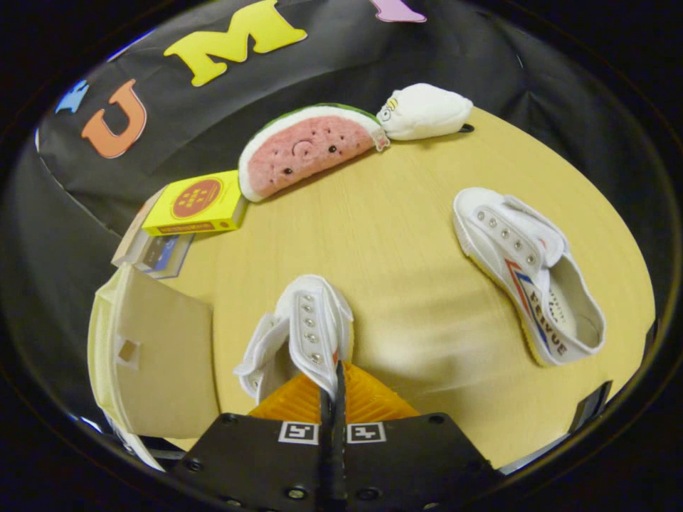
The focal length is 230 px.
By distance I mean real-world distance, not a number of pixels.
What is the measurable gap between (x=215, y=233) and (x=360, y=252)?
336mm

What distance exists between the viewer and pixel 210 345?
0.279 m

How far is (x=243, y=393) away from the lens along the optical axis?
0.220 m

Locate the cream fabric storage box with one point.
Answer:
(154,359)

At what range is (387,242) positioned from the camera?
0.953ft

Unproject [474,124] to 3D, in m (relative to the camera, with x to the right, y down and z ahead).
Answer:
(0.317, -0.365, 0.385)

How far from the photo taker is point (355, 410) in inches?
3.29

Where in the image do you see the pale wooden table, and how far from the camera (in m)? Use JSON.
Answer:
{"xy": [398, 235], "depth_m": 0.292}

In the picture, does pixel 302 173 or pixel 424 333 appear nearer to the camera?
pixel 424 333

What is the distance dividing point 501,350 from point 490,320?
0.039 m

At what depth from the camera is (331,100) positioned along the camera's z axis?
0.483m

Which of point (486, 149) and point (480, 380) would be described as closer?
point (480, 380)

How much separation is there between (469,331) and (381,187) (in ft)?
0.904

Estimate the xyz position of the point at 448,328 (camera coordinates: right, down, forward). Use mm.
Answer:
(108, 83, 202)

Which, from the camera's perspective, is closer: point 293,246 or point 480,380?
point 480,380

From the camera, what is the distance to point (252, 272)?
0.339m

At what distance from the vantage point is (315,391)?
10.3 centimetres

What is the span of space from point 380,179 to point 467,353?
321 millimetres

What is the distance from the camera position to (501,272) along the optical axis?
7.03 inches

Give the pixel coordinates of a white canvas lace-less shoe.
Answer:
[306, 331]
